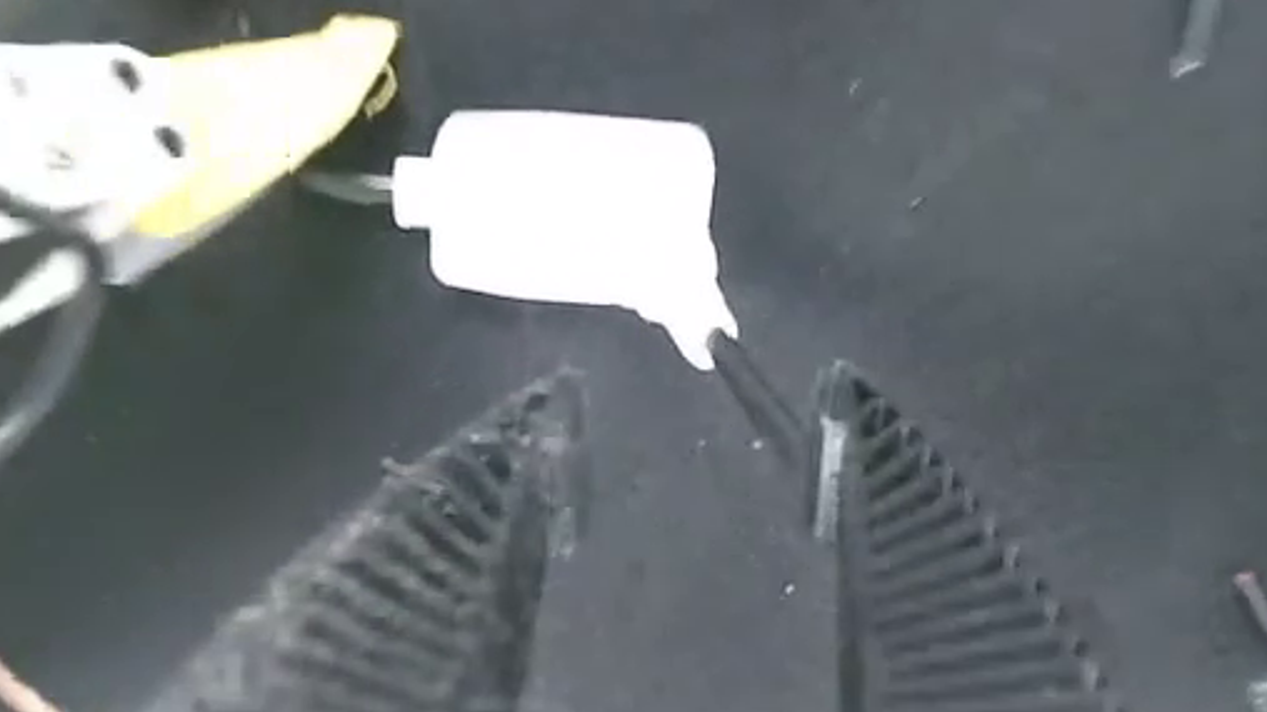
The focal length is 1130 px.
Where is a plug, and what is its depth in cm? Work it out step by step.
Location: (561, 203)
Opposite edges: (548, 301), (608, 118)
Size in the image = sqrt((608 - 548)^2 + (301 - 118)^2) = 193 px
Real size: about 3.5 cm
Distance = focal length * real size / size in the image = 1130 * 3.5 / 193 = 20.5 cm
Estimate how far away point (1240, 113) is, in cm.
21.8
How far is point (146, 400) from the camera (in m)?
0.232
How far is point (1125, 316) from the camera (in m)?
0.230
